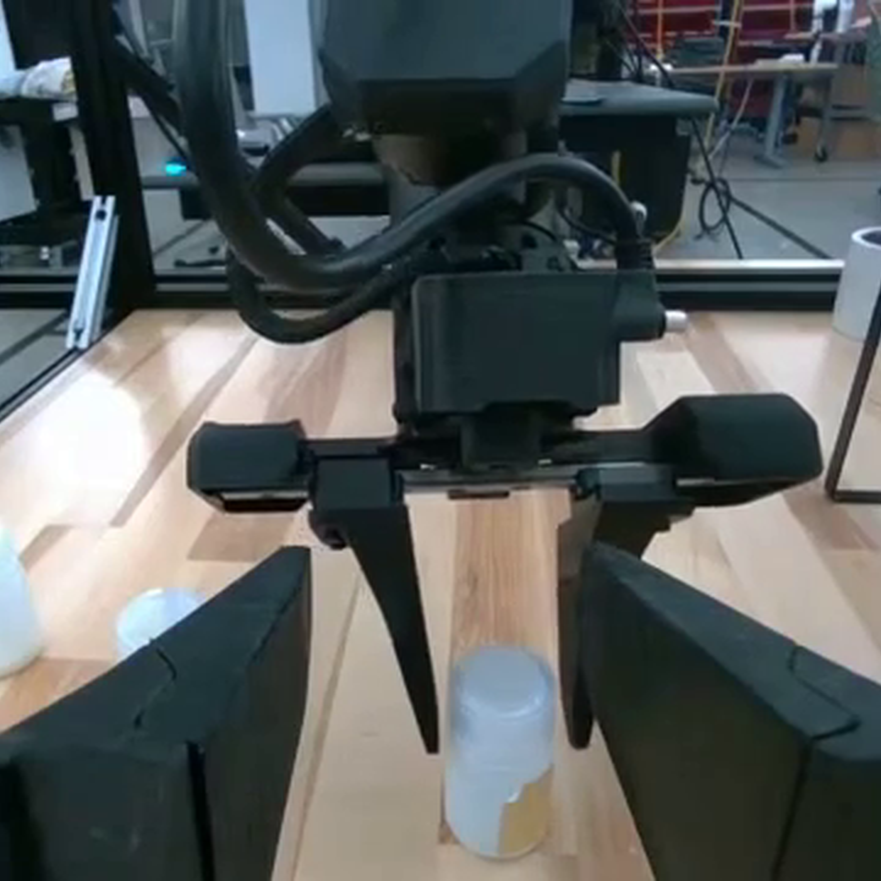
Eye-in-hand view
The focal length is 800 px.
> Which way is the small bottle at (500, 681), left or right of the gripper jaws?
Right
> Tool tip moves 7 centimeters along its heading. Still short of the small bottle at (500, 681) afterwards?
Yes
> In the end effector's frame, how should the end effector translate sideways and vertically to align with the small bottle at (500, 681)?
2.7 centimeters to the right, 8.8 centimeters down
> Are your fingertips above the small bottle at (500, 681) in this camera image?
Yes
